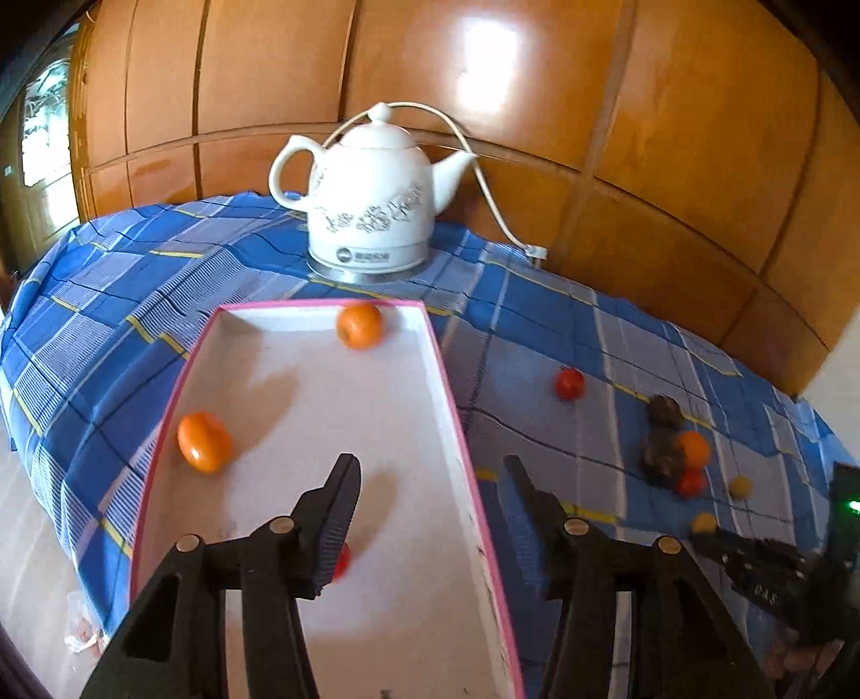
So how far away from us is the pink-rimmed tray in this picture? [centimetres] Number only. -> 23.2
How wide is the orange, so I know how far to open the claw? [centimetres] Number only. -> 4.1
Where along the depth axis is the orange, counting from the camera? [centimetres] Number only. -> 25.2
